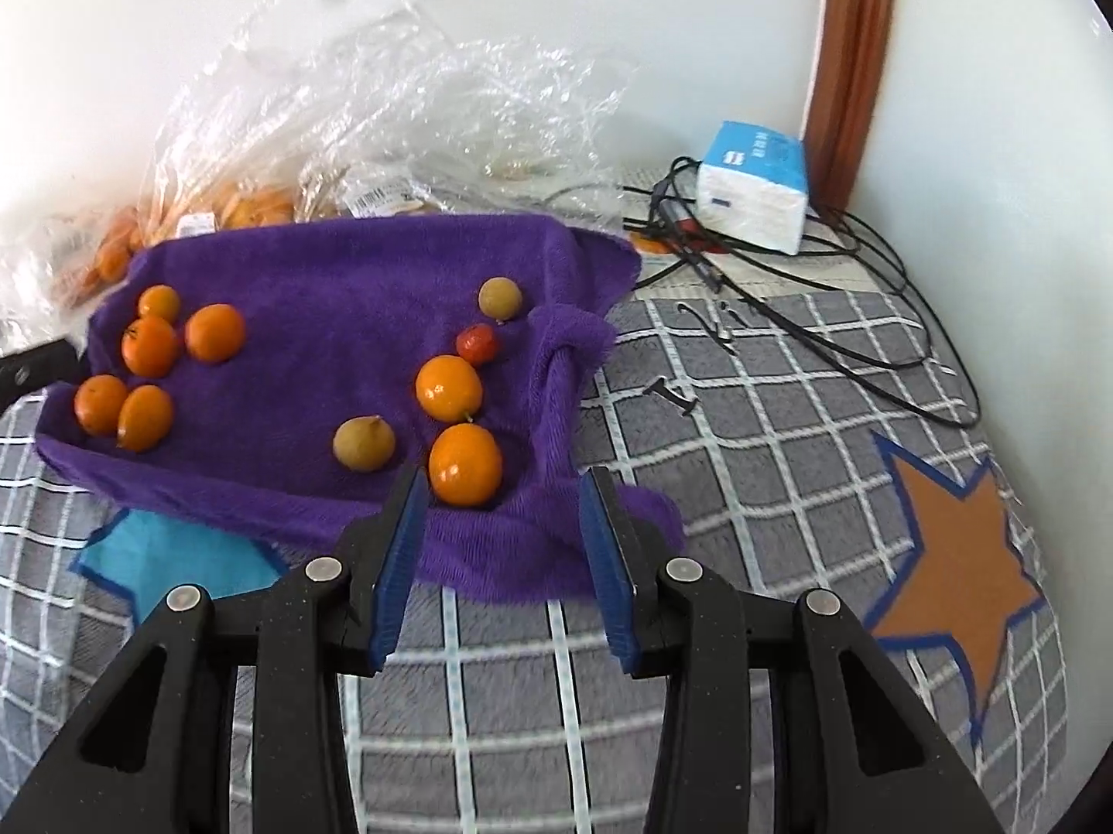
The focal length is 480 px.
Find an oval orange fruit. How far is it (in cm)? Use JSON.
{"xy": [448, 391], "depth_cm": 21.9}
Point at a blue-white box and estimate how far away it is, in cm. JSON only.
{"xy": [754, 172], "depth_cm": 30.3}
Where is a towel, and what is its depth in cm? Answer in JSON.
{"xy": [345, 304], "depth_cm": 29.7}
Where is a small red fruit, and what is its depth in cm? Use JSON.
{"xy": [478, 346], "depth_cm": 24.4}
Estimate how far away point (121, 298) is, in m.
0.278
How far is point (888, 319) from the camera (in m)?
0.272
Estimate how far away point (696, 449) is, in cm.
20.8
